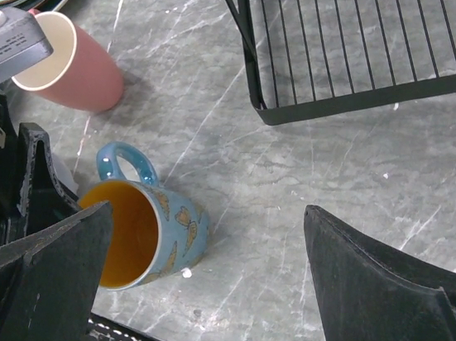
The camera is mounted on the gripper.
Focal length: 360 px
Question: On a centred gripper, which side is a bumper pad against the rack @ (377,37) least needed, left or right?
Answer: left

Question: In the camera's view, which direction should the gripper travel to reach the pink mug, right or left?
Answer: left

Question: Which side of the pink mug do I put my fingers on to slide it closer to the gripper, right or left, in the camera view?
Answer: left

